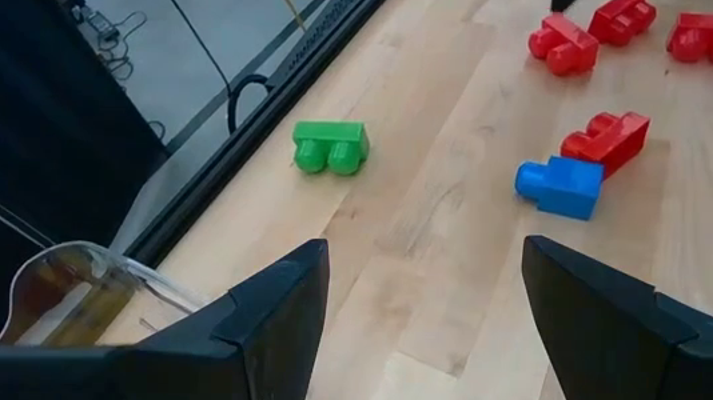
If x-coordinates increased from the right edge toward the left edge, would the green block seen at <333, 144> have a higher x-coordinate than the blue block seen at <561, 184>? Format: JSON Answer: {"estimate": "yes"}
Suppose a toss meant for the green block seen at <333, 144> hit the long red block seen at <612, 140> instead. Did it go wide to the right or left of the target, as seen by the camera? Format: JSON Answer: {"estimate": "right"}
To drag the long red block seen at <612, 140> toward the centre of the photo, which way should it be pulled, left or right? Format: JSON Answer: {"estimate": "left"}
Do you agree or disagree: the gripper isn't to the left of the blue block seen at <561, 184> in the wrist camera image. Format: JSON Answer: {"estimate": "disagree"}
